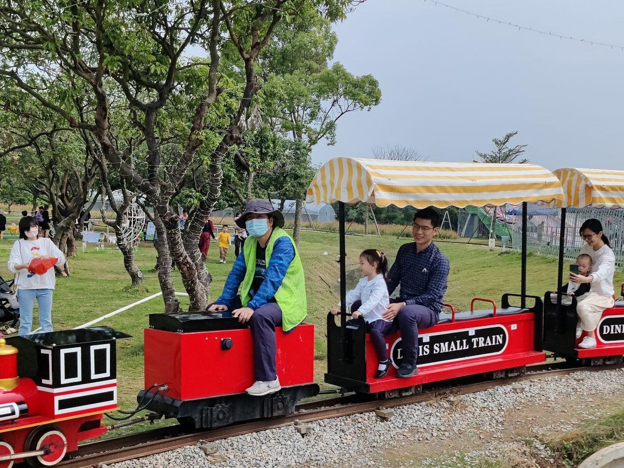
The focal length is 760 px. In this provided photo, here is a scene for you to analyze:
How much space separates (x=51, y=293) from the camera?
432 inches

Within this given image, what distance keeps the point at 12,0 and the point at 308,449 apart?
7961mm

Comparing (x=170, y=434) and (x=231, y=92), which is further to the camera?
(x=231, y=92)

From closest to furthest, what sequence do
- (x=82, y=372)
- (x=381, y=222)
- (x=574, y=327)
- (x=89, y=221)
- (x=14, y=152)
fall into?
(x=82, y=372)
(x=574, y=327)
(x=14, y=152)
(x=89, y=221)
(x=381, y=222)

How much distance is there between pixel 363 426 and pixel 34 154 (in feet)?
73.2

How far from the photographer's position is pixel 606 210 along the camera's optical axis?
2701cm

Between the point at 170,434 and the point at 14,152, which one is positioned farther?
the point at 14,152

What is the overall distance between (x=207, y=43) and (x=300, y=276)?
628 centimetres

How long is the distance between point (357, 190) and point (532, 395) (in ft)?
11.2

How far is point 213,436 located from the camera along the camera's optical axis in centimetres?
686

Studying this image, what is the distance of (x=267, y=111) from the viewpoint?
26.3m

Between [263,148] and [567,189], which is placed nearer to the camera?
[567,189]

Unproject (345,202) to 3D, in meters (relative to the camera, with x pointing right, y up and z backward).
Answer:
(0.36, 0.33, -8.08)

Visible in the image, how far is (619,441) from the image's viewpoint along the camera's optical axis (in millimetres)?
7590

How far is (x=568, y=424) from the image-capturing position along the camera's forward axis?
8.12 meters

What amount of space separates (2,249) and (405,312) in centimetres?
2451

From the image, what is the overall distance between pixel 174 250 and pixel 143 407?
485 centimetres

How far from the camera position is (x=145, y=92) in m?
19.5

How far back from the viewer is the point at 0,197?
47.0 m

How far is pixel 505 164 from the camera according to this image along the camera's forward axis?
30.3ft

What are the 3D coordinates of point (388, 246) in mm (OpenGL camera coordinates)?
(3778, -657, -37592)

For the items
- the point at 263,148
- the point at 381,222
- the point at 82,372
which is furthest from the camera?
the point at 381,222

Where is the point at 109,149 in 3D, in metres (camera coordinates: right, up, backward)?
(-2.95, 1.21, -11.36)
